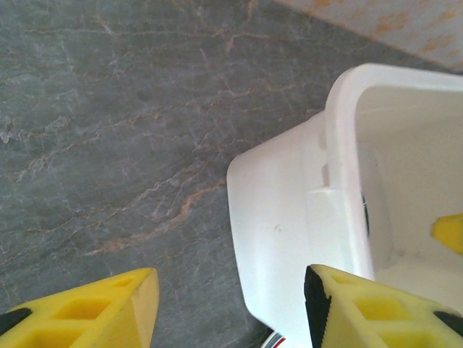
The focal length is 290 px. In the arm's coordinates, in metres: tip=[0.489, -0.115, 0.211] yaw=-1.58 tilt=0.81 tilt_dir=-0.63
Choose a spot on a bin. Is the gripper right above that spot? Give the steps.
Bin: at (380, 155)
Going straight down, the gripper lands at: (124, 246)
Offset right in the image ≈ 0.375 m
Offset up in the image ≈ 0.122 m
Image right, in the arm's axes = (cos(yaw), sin(yaw)) = (cos(-1.58), sin(-1.58)) = (-0.009, -1.000)
Image up, in the arm's axes = (-sin(yaw), cos(yaw)) = (1.000, -0.009)
Move = offset right · image right + offset up · image up = 0.375 · (-0.009, -1.000) + 0.122 · (1.000, -0.009) = (0.119, -0.376) m
Goal = tip + move = (0.489, -0.115) + (0.119, -0.376) = (0.608, -0.491) m
Distance to move = √(0.119² + (-0.376)²) = 0.394 m
Lined up (within 0.02 m)? 0.394 ≥ 0.02, so no
